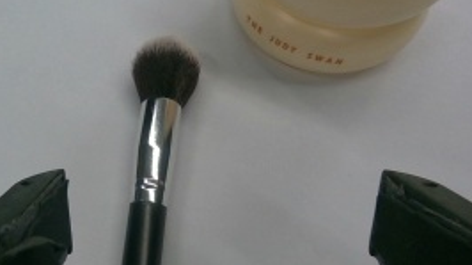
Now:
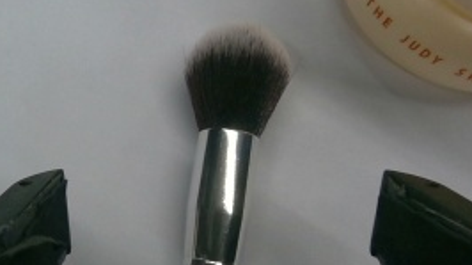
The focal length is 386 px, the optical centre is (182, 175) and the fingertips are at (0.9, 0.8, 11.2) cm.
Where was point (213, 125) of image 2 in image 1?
[150, 97]
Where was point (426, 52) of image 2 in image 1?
[295, 49]
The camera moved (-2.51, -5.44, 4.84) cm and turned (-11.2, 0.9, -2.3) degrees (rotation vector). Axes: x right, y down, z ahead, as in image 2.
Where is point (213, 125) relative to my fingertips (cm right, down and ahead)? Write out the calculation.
Match in image 1: (150, 97)
Lens distortion: small
Corrected for the turn = (150, 97) rotated by (11.2, -0.9, 2.3) degrees = (147, 13)
Shift in y = 13 - 125 = -112 px
Pixels from centre = 13 - 175 = -162 px
Depth = (focal length * move down - pixels from centre * move ahead) / shift = (386 * (-5.44) - (-162) * 4.84) / (-112) = (-2099.84 - (-784.08)) / (-112) = -1315.76 / (-112) = 11.7 cm
Right of the camera = (x - centre x) * depth / focal length = (213 - 182) * 11.7 / 386 = 0.9 cm
Down from the camera = (y - centre y) * depth / focal length = (125 - 175) * 11.7 / 386 = -1.5 cm
Offset = (right, down, depth) - fingertips = (0.9, -1.5, 11.7) - (0.9, 0.8, 11.2) = (0.0, -2.3, 0.5) cm
Between the fingers? no
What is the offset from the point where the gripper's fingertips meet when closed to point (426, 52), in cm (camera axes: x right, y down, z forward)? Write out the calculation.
Match in image 1: (295, 49)
Lens distortion: small
Corrected for the turn = (295, 49) rotated by (11.2, -0.9, 2.3) degrees = (305, -35)
Shift in x = 305 - 426 = -121 px
Pixels from centre = 305 - 182 = 123 px
Depth = (focal length * move right - pixels from centre * move ahead) / shift = (386 * (-2.51) - 123 * 4.84) / (-121) = (-968.86 - 595.32) / (-121) = -1564.18 / (-121) = 12.9 cm
Right of the camera = (x - centre x) * depth / focal length = (426 - 182) * 12.9 / 386 = 8.2 cm
Down from the camera = (y - centre y) * depth / focal length = (52 - 175) * 12.9 / 386 = -4.1 cm
Offset = (right, down, depth) - fingertips = (8.2, -4.1, 12.9) - (0.9, 0.8, 11.2) = (7.3, -4.9, 1.7) cm
Between the fingers? no
